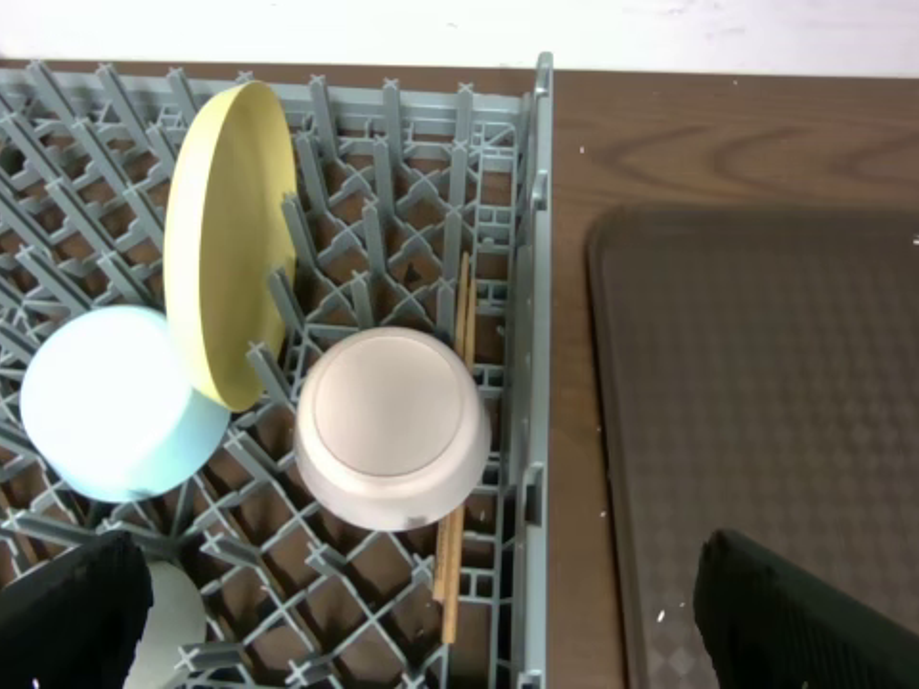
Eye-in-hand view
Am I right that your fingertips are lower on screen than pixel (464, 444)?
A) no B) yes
B) yes

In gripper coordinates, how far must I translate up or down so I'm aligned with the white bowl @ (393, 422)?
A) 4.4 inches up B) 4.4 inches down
B) 4.4 inches down

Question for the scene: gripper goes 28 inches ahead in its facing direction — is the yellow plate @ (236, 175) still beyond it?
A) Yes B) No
B) No

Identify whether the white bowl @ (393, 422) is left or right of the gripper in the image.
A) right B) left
B) left

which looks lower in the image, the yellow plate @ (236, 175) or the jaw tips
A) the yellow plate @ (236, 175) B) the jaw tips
B) the jaw tips

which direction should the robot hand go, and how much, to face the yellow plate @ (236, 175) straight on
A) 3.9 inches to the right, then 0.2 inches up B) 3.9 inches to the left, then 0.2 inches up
B) 3.9 inches to the left, then 0.2 inches up

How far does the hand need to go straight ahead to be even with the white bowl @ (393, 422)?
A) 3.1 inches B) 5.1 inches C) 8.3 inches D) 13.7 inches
C) 8.3 inches

